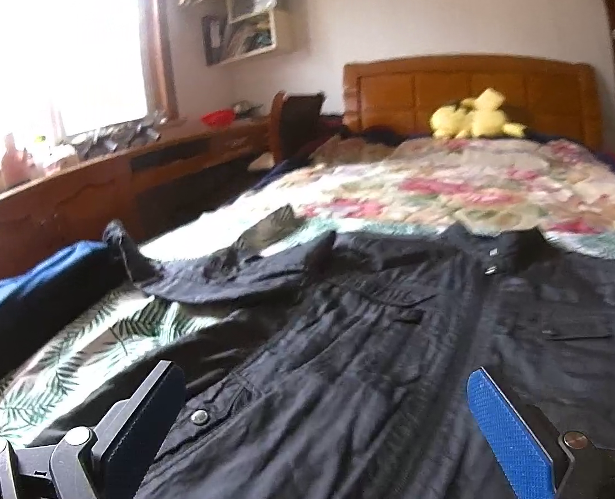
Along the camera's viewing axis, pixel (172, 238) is 29.5 in out.
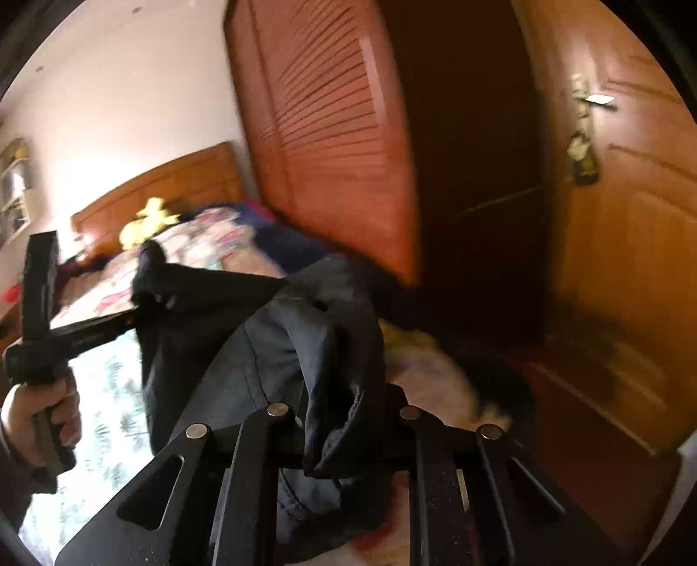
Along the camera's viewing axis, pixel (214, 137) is 63.3 in out.
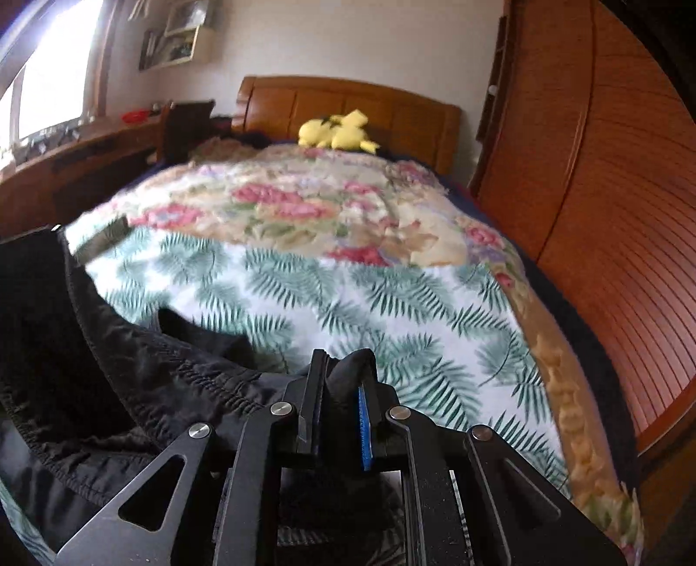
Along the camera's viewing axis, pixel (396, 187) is 41.7 in out.
